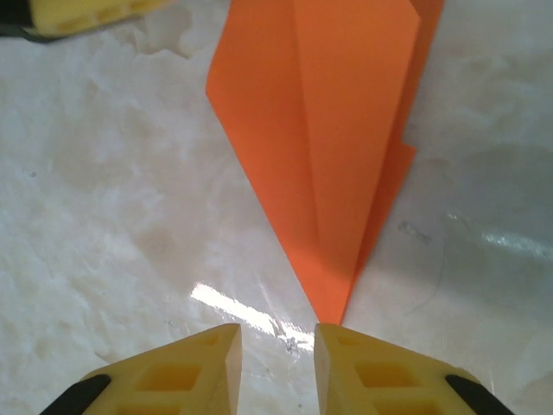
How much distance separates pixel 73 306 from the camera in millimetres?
211

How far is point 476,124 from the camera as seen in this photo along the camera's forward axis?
0.436 feet

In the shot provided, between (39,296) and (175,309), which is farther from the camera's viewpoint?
(39,296)

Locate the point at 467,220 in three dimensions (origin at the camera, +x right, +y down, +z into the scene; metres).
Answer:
(0.076, 0.004, 0.136)

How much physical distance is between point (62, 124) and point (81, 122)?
1.6 centimetres

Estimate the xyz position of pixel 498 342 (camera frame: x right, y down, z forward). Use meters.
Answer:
(0.088, 0.052, 0.134)

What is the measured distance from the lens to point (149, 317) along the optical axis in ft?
0.627

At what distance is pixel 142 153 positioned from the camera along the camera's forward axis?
0.188 m

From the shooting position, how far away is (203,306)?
179 mm

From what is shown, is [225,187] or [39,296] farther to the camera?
[39,296]

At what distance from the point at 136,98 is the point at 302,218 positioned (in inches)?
4.58

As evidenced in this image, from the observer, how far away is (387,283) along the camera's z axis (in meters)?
0.147

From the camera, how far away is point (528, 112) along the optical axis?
12.7 centimetres

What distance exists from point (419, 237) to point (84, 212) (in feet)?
0.615

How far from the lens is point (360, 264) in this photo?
0.486 ft

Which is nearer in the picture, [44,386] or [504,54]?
[504,54]

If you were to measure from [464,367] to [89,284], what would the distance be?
20.4cm

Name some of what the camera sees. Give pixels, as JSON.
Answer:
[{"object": "paper plane", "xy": [337, 130]}]
